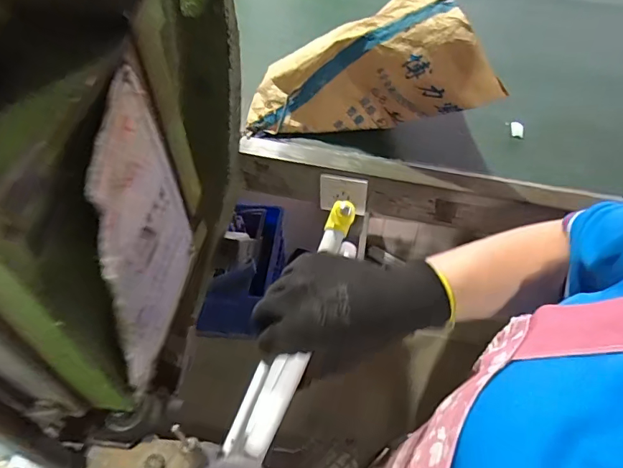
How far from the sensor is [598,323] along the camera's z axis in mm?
212

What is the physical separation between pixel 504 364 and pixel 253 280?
3.861 feet

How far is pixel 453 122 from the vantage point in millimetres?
875

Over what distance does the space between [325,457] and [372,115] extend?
893 mm

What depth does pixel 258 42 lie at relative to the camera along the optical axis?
1261 millimetres

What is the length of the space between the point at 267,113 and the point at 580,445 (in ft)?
2.545

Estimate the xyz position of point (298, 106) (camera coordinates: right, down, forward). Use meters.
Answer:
(-0.025, -0.248, 0.863)

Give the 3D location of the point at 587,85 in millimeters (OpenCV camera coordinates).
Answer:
(819, -440, 1243)

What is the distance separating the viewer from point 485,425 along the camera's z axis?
0.215 meters

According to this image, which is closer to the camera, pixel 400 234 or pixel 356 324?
pixel 356 324

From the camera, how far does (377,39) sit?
76.1 cm

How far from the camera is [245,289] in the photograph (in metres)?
1.368

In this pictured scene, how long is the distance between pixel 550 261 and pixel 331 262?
0.178m

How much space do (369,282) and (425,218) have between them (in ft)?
1.817

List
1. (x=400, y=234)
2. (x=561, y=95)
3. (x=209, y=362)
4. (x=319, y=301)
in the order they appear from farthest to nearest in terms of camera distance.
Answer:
(x=400, y=234) → (x=209, y=362) → (x=561, y=95) → (x=319, y=301)

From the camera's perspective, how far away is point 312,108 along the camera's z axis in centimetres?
85.9

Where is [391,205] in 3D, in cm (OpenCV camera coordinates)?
(15.3, -5.4, 84.8)

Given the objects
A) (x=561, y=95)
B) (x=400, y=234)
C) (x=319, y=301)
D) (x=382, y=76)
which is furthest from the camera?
(x=400, y=234)

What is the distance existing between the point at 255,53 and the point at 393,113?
0.600 m

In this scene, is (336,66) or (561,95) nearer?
(336,66)

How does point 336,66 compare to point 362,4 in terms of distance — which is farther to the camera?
point 362,4

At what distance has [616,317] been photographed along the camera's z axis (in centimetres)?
20.8

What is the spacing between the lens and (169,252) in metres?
0.200
